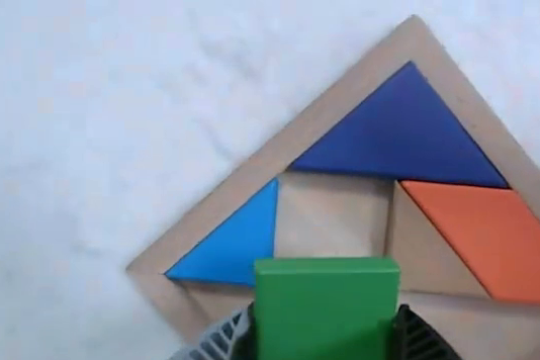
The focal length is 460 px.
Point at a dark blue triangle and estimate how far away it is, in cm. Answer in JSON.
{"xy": [403, 130], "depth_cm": 13.9}
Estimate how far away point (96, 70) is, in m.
0.152
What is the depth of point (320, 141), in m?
0.143
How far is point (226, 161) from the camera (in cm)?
15.3
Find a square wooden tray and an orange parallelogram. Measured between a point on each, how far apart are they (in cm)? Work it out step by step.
Square wooden tray: at (200, 223), depth ~ 15.0 cm
Orange parallelogram: at (499, 243), depth ~ 14.2 cm
Difference in the image plane ~ 9.4 cm
Depth difference = 15.0 - 14.2 = 0.8 cm
Straight-line distance = sqrt(difference in the image plane**2 + depth difference**2) = sqrt(9.4**2 + 0.8**2) = 9.4 cm
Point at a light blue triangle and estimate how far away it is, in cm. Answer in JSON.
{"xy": [236, 243], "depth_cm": 14.9}
